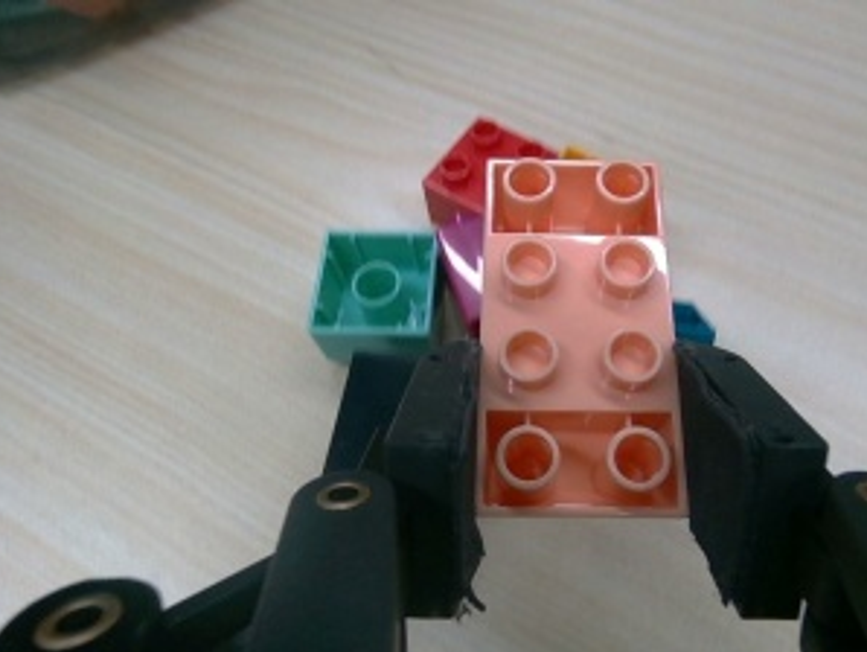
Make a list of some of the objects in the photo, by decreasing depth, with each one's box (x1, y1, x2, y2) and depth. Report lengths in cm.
red toy brick: [422, 119, 556, 227]; 18.6 cm
green toy brick: [308, 230, 439, 361]; 17.7 cm
blue toy brick: [672, 300, 716, 346]; 17.1 cm
purple toy brick: [436, 215, 483, 338]; 16.3 cm

